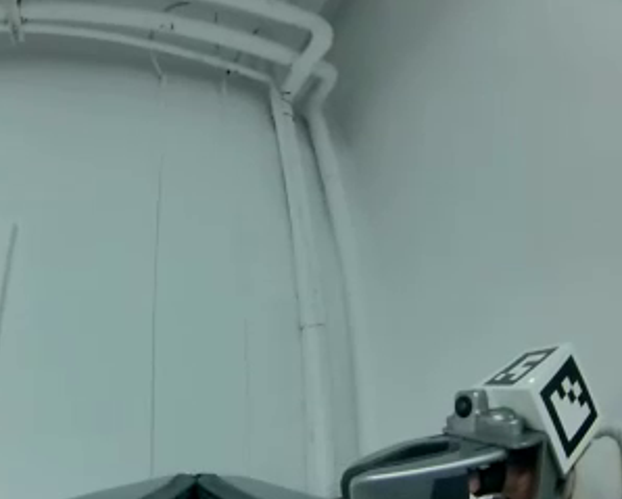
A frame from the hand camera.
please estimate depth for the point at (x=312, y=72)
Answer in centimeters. About 156.2cm.
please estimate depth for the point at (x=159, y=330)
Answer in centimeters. About 83.9cm.
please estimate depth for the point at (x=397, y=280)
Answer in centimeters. About 126.5cm.
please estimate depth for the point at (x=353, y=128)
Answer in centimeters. About 164.9cm.
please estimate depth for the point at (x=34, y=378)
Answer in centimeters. About 56.4cm.
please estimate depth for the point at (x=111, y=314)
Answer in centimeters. About 77.5cm.
